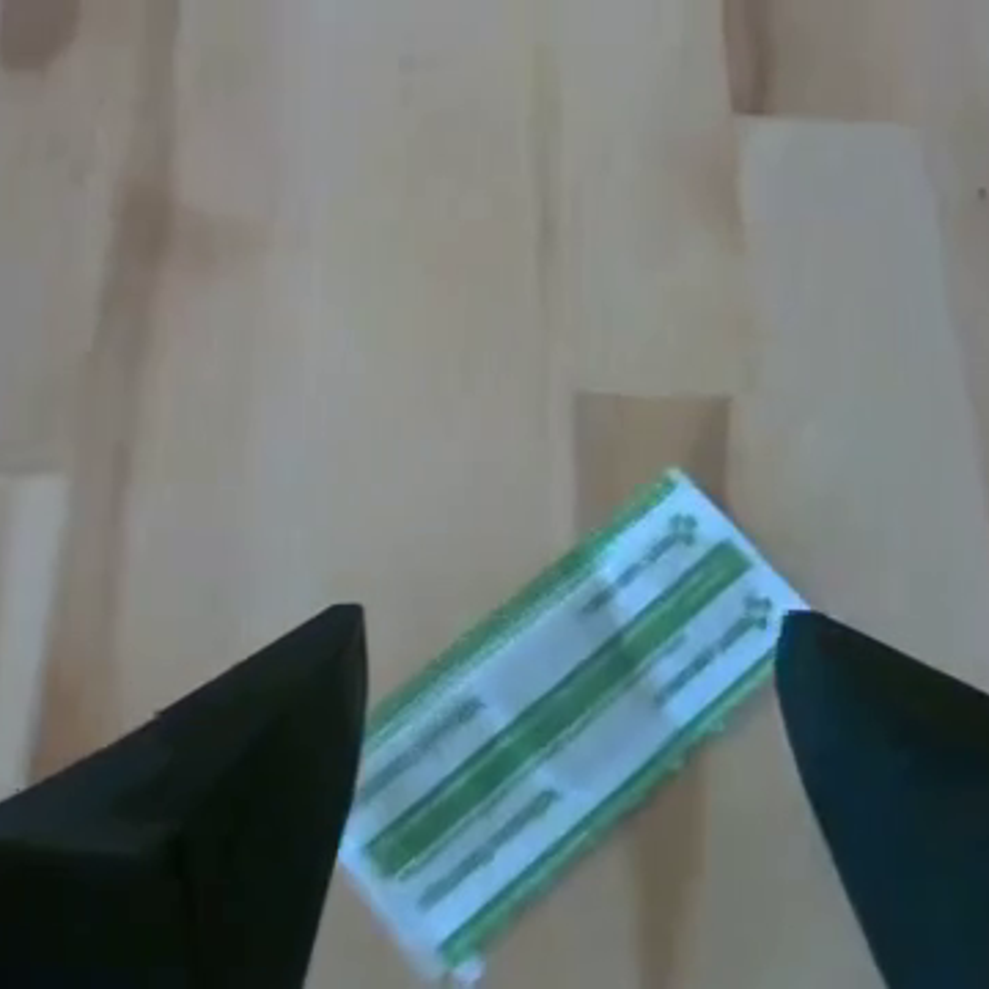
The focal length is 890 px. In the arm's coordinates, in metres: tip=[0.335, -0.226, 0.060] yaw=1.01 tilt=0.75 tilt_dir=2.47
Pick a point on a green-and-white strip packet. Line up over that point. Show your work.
Green-and-white strip packet: at (572, 721)
Going straight down, the gripper lands at: (539, 721)
Gap right in the picture ≈ 0.006 m
Gap up in the picture ≈ 0.000 m
Picture right, in the arm's axes = (cos(yaw), sin(yaw)) = (cos(1.01), sin(1.01)) = (0.532, 0.847)
Picture up, in the arm's axes = (-sin(yaw), cos(yaw)) = (-0.847, 0.532)
Move = gap right × picture right + gap up × picture up = 0.006 × (0.532, 0.847) + 0.000 × (-0.847, 0.532) = (0.003, 0.005) m
Target = tip + move = (0.335, -0.226) + (0.003, 0.005) = (0.338, -0.221) m
Distance to move = √(0.003² + 0.005²) = 0.006 m
Lined up to begin with (within 0.02 m)? 0.006 < 0.02, so yes
